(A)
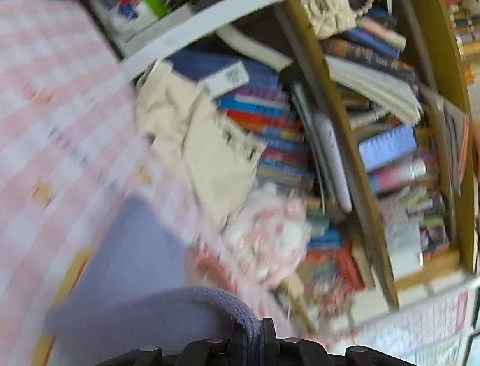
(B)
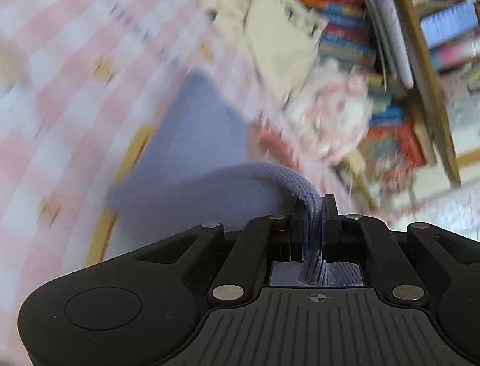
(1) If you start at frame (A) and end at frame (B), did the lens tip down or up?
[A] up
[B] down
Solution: [B]
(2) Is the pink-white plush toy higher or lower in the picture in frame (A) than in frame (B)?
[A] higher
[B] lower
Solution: [B]
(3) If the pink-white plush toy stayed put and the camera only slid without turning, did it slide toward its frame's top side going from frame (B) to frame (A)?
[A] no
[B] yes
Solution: [B]
